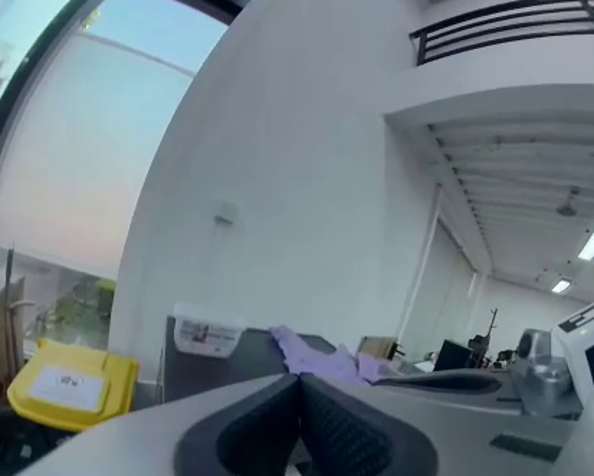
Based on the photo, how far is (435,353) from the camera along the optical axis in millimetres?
3235

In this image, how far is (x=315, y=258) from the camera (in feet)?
4.09

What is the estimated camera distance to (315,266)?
125.0 centimetres

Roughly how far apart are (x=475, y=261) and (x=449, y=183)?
2.62m

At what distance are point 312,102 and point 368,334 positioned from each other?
5.599ft

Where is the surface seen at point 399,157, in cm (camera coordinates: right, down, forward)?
(83.1, -67.7, 167.1)

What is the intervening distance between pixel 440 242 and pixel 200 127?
3.07m

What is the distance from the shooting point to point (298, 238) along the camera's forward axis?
1172 millimetres

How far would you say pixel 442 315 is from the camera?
3116mm

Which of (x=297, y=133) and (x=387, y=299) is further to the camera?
(x=387, y=299)

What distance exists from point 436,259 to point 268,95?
280.1cm

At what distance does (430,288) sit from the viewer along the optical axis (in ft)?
8.62

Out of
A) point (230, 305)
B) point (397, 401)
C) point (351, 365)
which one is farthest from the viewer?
point (230, 305)

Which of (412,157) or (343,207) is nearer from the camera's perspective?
(343,207)

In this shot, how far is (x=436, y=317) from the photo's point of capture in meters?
2.94

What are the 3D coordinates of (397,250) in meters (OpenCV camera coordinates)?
(0.864, 0.097, 1.766)

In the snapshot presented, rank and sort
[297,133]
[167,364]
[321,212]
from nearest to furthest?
1. [167,364]
2. [297,133]
3. [321,212]

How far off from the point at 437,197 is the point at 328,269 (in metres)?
1.69

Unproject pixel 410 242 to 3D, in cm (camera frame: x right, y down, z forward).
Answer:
(106.0, 2.1, 190.0)

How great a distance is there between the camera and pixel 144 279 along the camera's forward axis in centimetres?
75.8

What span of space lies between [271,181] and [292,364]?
0.84 m

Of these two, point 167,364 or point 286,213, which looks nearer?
point 167,364

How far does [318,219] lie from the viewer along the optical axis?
1242 mm
